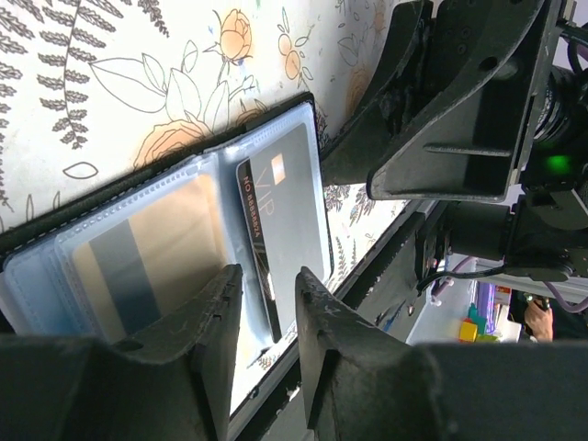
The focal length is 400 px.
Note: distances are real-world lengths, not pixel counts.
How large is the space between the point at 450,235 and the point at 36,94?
0.429 meters

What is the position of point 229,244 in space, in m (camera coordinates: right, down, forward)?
(-0.025, 0.009, 0.149)

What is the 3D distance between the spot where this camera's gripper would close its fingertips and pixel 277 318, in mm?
36

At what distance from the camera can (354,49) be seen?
22.5 cm

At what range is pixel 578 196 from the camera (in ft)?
0.914

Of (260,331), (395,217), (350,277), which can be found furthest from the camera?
(395,217)

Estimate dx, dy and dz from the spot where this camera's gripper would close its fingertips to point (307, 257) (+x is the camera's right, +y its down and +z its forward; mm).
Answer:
(17, -2, 48)

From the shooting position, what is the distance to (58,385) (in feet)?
0.100

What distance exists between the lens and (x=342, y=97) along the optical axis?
0.726ft

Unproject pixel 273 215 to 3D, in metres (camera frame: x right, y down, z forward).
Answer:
(-0.009, -0.002, 0.164)

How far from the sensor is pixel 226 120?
14.7cm

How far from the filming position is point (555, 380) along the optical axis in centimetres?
3.3

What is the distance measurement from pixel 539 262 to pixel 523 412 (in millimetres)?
419

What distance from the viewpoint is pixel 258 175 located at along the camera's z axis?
15.2 cm

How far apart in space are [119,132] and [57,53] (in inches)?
0.97

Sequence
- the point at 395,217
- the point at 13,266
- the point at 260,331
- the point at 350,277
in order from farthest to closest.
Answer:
the point at 395,217 → the point at 350,277 → the point at 260,331 → the point at 13,266

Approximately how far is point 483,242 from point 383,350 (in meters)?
0.406

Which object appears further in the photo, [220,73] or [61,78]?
[220,73]

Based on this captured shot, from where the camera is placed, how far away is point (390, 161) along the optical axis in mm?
173

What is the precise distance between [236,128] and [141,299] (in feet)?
0.233

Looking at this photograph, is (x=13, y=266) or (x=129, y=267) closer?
(x=13, y=266)

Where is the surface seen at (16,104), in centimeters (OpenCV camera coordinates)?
(-6.4, -2.7, 8.7)

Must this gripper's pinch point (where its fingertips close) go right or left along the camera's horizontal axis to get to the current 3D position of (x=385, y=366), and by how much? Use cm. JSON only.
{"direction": "right", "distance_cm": 2.0}

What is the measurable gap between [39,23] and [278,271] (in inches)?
4.79

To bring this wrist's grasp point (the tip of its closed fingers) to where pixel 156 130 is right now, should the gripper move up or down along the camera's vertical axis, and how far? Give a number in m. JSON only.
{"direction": "up", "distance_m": 0.048}

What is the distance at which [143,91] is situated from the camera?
0.115 metres

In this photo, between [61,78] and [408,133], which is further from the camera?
[408,133]
